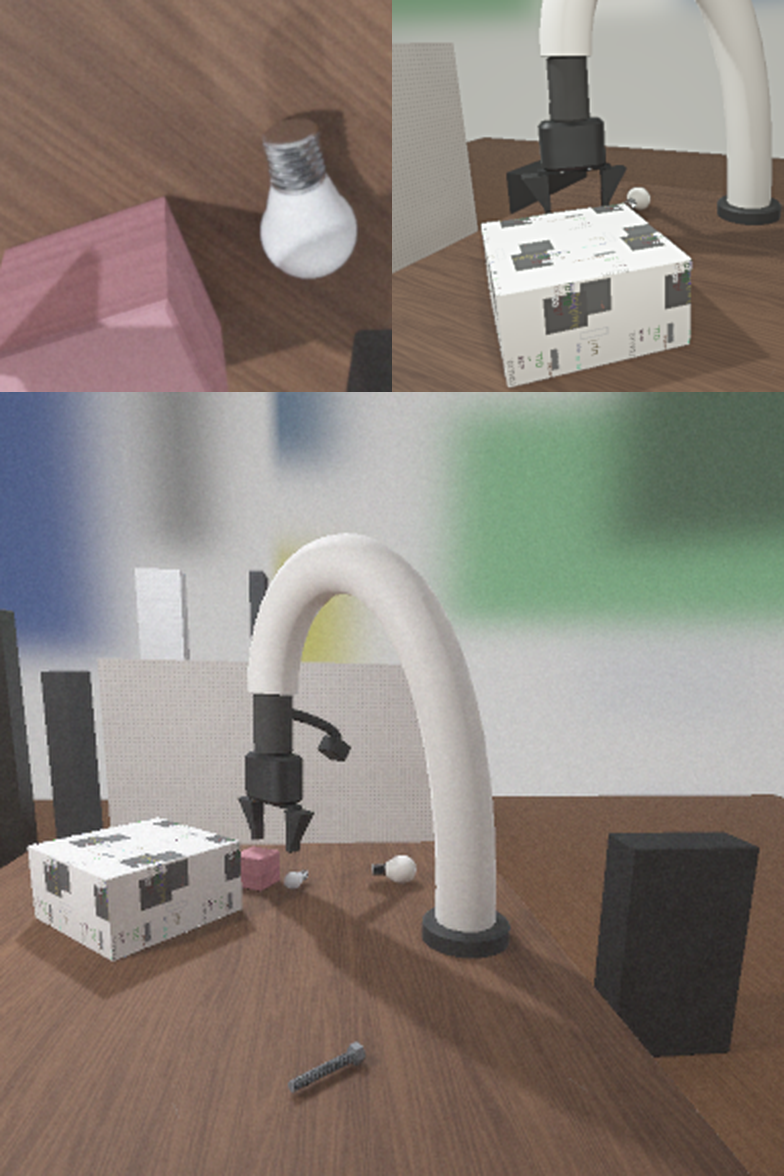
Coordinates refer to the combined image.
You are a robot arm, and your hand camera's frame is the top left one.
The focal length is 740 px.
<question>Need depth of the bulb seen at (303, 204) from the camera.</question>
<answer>0.157 meters</answer>
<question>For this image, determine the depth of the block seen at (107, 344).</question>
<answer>0.142 meters</answer>
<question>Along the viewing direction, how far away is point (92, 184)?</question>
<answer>0.171 meters</answer>
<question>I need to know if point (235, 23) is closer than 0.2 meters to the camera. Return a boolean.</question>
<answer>true</answer>
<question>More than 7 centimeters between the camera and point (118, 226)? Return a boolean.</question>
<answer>true</answer>
